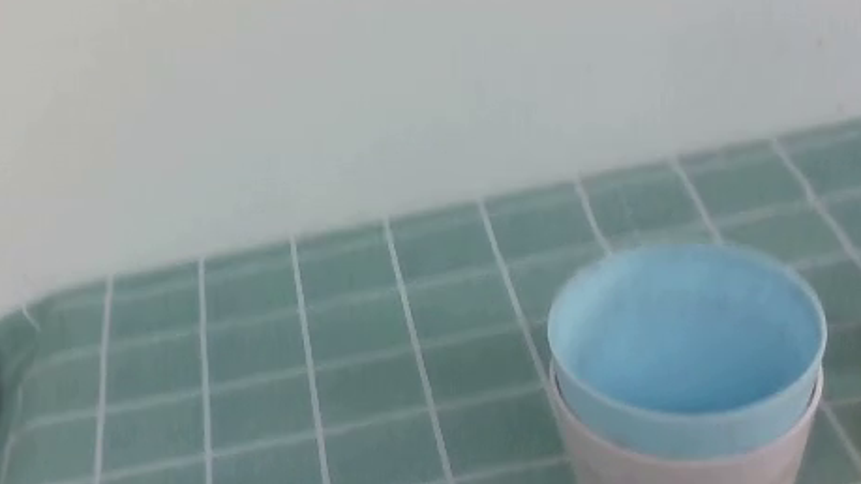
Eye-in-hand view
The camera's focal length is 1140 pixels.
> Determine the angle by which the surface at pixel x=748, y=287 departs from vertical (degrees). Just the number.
16
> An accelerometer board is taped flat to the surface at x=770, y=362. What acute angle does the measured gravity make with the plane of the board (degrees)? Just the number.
20
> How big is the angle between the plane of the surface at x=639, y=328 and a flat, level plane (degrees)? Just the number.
71
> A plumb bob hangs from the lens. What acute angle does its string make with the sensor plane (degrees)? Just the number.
35
